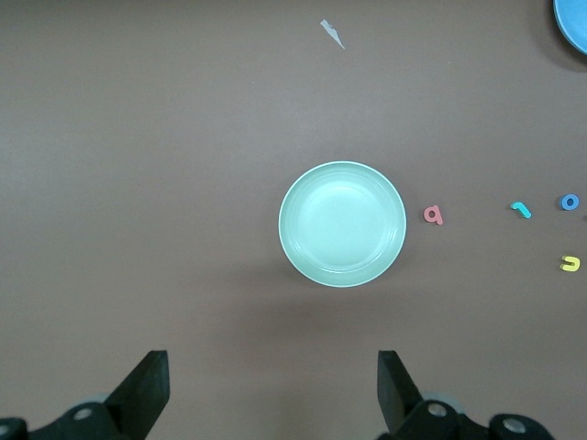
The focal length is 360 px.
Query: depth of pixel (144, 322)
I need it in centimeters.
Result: ~61.4 centimeters
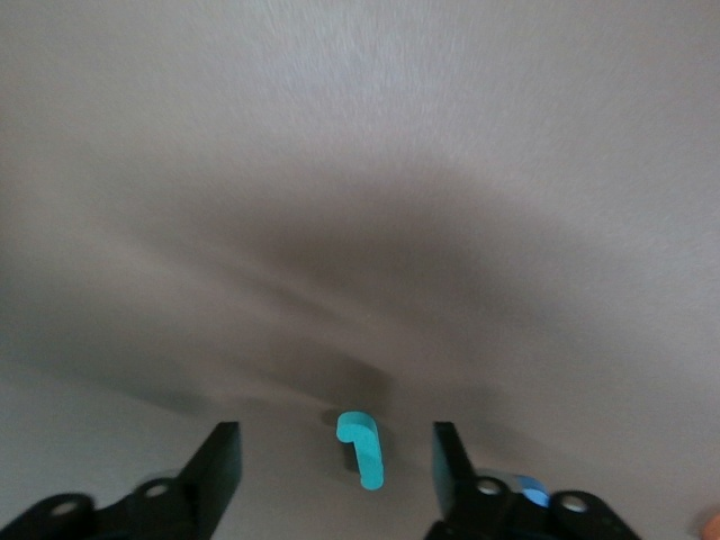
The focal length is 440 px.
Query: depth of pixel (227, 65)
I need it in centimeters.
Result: ~13.7 centimeters
